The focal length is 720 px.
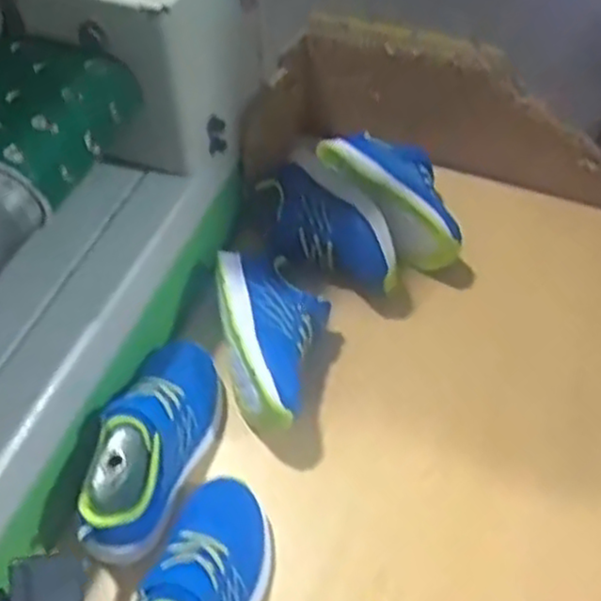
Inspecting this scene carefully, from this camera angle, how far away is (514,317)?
2.320 ft

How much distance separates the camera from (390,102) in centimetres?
82.6

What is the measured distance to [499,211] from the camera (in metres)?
0.75

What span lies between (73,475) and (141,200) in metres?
0.24

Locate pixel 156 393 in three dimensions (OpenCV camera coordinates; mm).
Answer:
(-117, 76, 582)

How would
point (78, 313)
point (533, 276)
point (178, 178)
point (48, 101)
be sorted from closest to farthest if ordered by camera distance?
1. point (48, 101)
2. point (78, 313)
3. point (178, 178)
4. point (533, 276)

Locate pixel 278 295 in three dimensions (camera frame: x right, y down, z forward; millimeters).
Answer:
(-20, -4, 649)

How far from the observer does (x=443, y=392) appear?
2.214ft

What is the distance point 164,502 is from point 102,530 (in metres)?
0.05

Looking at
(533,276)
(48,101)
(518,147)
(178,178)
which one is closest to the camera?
(48,101)

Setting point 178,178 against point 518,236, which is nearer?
point 178,178

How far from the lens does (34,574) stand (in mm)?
305

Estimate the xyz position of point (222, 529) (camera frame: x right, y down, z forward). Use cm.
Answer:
(-6.1, 17.8, 55.9)

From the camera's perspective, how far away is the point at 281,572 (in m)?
0.61

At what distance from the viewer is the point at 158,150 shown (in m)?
0.62

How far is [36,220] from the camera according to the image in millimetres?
502

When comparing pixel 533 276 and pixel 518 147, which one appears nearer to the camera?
pixel 533 276

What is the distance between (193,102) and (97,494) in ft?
1.06

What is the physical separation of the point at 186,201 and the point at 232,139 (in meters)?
0.08

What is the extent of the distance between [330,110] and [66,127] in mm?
396

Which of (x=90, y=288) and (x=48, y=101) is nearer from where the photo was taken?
(x=48, y=101)

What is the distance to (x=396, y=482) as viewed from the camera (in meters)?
0.63

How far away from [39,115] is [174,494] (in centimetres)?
31.0
